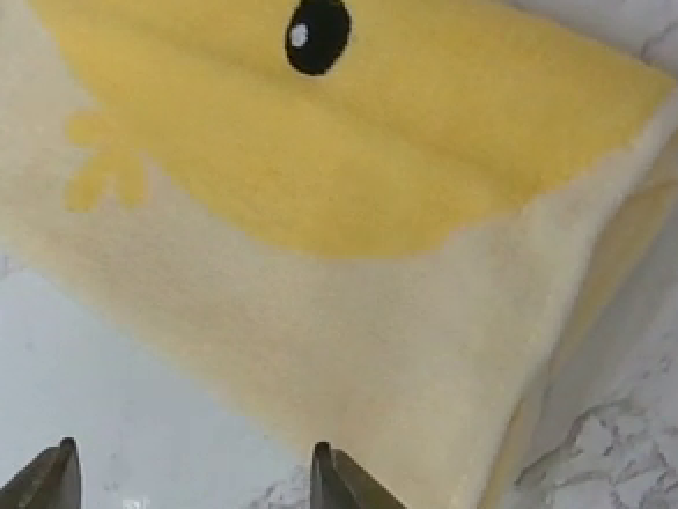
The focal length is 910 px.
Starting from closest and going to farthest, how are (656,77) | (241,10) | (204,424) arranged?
(656,77) < (241,10) < (204,424)

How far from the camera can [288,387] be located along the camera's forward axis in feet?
0.777

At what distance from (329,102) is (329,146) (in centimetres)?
1.1

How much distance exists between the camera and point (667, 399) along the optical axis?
209 mm

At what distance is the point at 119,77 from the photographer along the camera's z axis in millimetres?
267

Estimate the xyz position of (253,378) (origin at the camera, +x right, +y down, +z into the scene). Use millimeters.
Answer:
(-23, 34, 242)

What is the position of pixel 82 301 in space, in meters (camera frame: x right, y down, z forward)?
(-0.083, 0.015, 0.283)

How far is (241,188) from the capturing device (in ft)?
0.805

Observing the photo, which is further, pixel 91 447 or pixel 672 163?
pixel 91 447

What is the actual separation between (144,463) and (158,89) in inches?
4.55

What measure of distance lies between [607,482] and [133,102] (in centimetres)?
16.4

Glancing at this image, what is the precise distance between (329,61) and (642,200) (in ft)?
0.264

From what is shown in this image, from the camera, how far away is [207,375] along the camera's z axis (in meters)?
0.250

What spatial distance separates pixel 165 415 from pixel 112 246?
0.055 meters

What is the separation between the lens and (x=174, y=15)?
25.3 cm

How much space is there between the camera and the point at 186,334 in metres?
0.254

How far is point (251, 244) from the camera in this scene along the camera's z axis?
244 millimetres

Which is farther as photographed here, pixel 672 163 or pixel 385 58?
pixel 385 58

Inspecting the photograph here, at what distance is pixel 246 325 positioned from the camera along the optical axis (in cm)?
24.4

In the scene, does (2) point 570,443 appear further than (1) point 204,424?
No

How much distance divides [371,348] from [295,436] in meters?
0.033

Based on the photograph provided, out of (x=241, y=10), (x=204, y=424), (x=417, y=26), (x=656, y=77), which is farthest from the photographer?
(x=204, y=424)

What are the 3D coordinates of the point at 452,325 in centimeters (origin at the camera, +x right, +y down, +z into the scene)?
(2.6, 1.7, 21.6)
